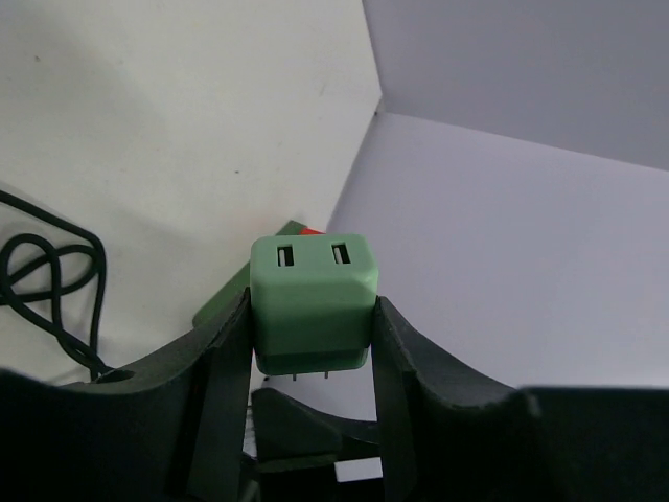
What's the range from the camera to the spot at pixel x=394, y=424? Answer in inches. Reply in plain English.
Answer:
As far as I can tell, the spot at pixel x=394, y=424 is 3.8 in from the camera.
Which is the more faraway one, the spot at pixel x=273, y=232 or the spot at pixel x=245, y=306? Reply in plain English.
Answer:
Depth comparison of the spot at pixel x=273, y=232 and the spot at pixel x=245, y=306: the farther is the spot at pixel x=273, y=232.
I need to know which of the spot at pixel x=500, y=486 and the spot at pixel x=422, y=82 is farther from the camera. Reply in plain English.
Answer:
Comparing the spot at pixel x=500, y=486 with the spot at pixel x=422, y=82, the object at greater depth is the spot at pixel x=422, y=82.
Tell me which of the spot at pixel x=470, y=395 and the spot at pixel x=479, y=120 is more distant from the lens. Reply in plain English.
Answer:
Ranking the spot at pixel x=470, y=395 and the spot at pixel x=479, y=120 by depth, the farther comes out as the spot at pixel x=479, y=120.
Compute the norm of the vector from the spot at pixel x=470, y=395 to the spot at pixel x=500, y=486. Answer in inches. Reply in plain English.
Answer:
As the crow flies, the spot at pixel x=470, y=395 to the spot at pixel x=500, y=486 is 0.7 in.
